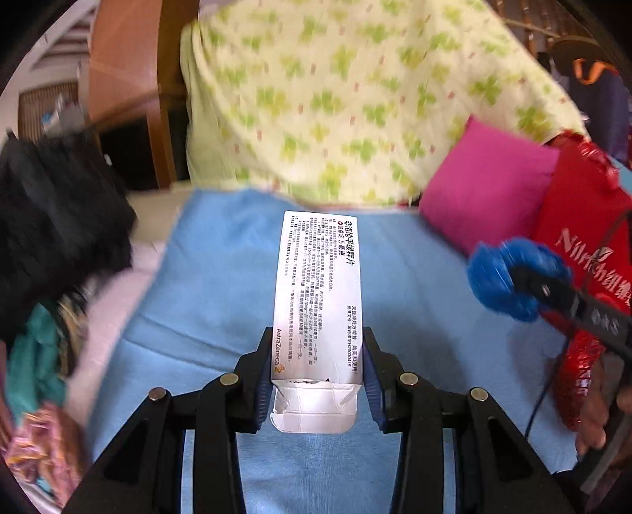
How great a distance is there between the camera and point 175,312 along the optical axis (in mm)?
367

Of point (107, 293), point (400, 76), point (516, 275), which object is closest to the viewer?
point (516, 275)

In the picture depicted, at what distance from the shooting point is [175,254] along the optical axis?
0.50 meters

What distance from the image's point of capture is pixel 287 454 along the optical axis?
8.25 inches

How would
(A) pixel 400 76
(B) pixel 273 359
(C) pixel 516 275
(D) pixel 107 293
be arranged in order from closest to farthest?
(B) pixel 273 359 → (C) pixel 516 275 → (D) pixel 107 293 → (A) pixel 400 76

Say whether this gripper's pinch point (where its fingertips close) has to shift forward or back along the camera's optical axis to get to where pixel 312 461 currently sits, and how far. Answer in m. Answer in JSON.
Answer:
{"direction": "forward", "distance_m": 0.073}

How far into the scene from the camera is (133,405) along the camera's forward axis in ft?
0.74

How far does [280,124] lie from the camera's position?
0.77 m

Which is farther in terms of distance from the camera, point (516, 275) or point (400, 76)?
point (400, 76)

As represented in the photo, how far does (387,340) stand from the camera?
12.99 inches

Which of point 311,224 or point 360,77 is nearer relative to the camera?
point 311,224

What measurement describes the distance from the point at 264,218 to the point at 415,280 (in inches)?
14.83

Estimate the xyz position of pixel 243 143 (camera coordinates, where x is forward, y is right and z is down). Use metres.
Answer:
(0.726, -0.246, -0.440)

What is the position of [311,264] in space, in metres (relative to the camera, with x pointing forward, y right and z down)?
(0.124, -0.002, -0.003)

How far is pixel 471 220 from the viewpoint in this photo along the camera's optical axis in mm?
455

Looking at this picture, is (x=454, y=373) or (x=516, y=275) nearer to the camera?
(x=516, y=275)

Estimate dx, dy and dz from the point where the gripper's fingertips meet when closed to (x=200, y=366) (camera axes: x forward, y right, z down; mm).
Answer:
(162, -159, 97)

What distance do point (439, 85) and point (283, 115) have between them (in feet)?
1.85

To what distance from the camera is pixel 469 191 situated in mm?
454

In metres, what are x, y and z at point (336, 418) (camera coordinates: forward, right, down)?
(0.100, 0.010, 0.070)

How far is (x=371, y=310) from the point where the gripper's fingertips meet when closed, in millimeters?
265

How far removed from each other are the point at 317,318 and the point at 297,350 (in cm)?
1.7

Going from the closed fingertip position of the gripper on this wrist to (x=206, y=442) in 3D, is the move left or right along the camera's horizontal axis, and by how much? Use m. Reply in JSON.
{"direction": "left", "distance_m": 0.029}

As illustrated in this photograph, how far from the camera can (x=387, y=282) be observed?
43.2cm

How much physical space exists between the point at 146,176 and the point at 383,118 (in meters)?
0.94

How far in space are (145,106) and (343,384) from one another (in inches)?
38.71

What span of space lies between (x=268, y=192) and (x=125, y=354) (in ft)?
1.73
